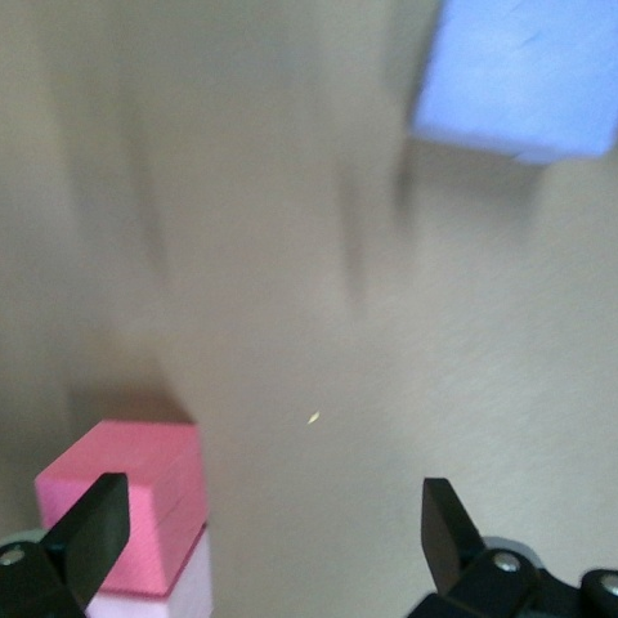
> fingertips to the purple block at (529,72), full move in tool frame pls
Right by 8.0cm / up by 13.8cm / forward by 0.4cm.
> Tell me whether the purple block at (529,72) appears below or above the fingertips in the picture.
Above.
